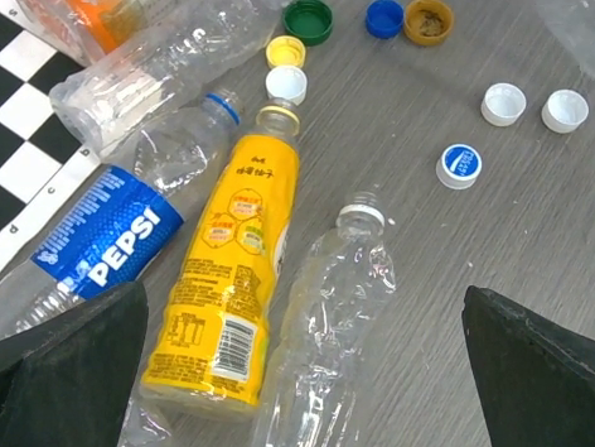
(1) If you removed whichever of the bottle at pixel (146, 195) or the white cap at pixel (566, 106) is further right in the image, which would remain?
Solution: The bottle.
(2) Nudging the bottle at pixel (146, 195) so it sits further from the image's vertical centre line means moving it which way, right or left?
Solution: Left.
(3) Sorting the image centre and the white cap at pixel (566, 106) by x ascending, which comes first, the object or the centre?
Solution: The centre.
